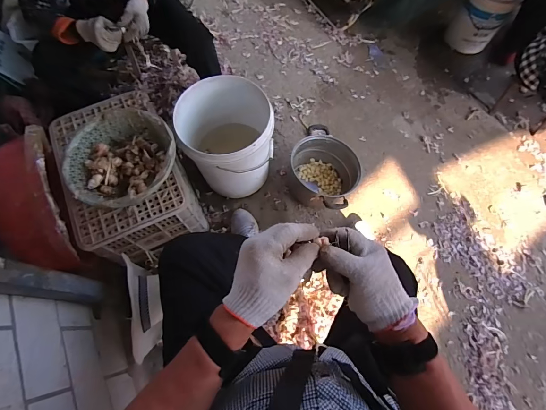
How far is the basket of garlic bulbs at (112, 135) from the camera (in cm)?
103.3
